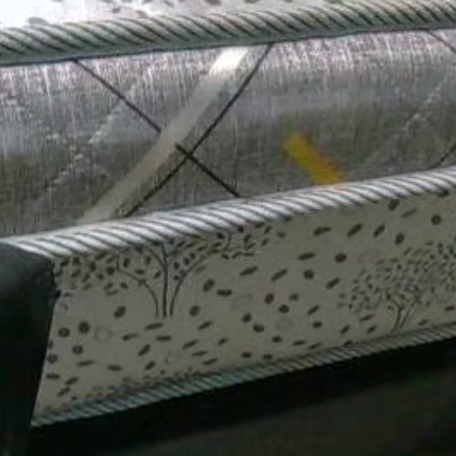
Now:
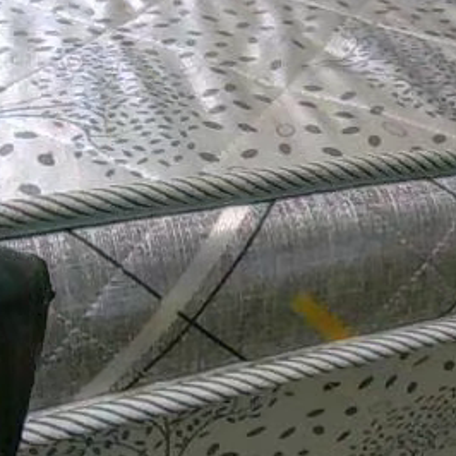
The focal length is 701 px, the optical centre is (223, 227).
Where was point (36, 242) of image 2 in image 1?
[44, 70]
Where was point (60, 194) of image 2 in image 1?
[68, 23]
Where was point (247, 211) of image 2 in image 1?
[246, 52]
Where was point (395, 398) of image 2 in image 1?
[383, 248]
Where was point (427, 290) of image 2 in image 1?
[418, 140]
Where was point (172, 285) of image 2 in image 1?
[171, 118]
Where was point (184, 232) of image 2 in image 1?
[184, 68]
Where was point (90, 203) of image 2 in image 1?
[96, 33]
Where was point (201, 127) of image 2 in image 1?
out of view
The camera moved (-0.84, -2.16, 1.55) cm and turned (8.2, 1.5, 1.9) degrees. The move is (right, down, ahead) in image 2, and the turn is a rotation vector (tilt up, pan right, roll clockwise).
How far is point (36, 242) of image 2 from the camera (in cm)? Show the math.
In image 1: (44, 70)
Lens distortion: small
With the camera's turn undone = (44, 70) rotated by (-8.2, -1.5, -1.9) degrees = (25, 178)
Shift in y = 178 − 242 = -64 px
Pixels from centre = 178 − 227 = -49 px
Depth = (focal length × move down − pixels from centre × move ahead) ÷ shift = (701 × (-2.16) − (-49) × 1.55) ÷ (-64) = (-1514.16 − (-75.95)) ÷ (-64) = -1438.21 ÷ (-64) = 22.5 cm
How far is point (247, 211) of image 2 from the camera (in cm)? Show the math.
In image 1: (246, 52)
Lens distortion: small
With the camera's turn undone = (246, 52) rotated by (-8.2, -1.5, -1.9) degrees = (223, 155)
Shift in y = 155 − 211 = -56 px
Pixels from centre = 155 − 227 = -72 px
Depth = (focal length × move down − pixels from centre × move ahead) ÷ shift = (701 × (-2.16) − (-72) × 1.55) ÷ (-56) = (-1514.16 − (-111.6)) ÷ (-56) = -1402.56 ÷ (-56) = 25.0 cm
